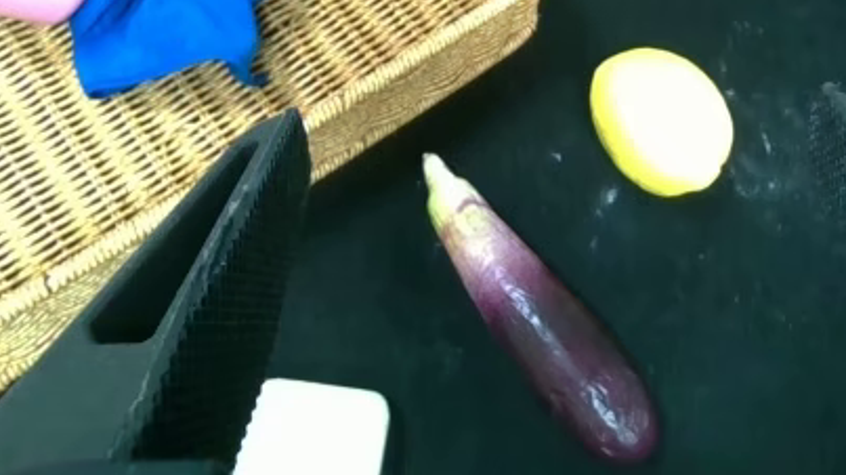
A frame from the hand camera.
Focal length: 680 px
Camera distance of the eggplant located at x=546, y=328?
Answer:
30.3 centimetres.
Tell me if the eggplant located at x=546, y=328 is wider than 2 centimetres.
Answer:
Yes.
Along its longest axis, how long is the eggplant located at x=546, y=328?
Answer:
16.9 centimetres.
